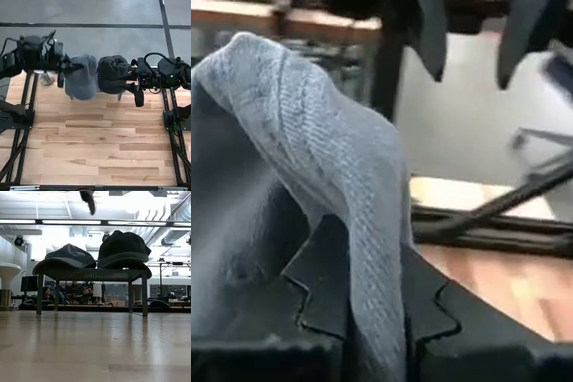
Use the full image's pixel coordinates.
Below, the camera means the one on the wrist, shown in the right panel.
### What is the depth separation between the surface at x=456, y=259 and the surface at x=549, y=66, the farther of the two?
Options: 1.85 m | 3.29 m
1.85 m

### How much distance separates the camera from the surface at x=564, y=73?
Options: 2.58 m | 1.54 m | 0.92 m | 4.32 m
2.58 m

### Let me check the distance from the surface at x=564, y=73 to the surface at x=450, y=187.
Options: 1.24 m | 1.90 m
1.90 m

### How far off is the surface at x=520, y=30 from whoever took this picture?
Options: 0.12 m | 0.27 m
0.27 m

